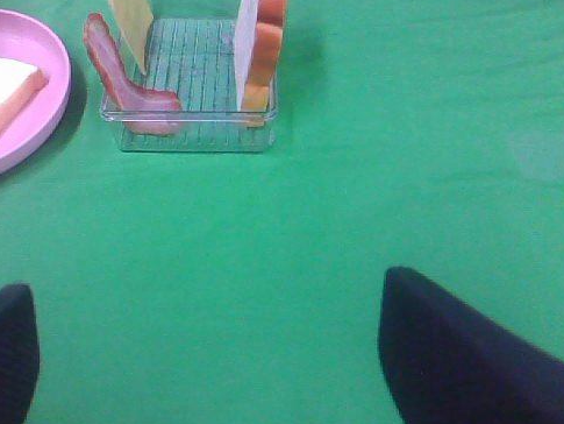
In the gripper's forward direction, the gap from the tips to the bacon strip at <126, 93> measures 14.1 inches.
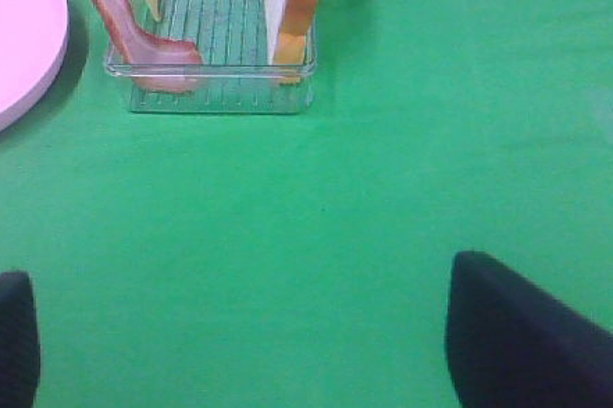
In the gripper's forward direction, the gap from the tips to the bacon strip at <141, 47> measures 14.2 inches.
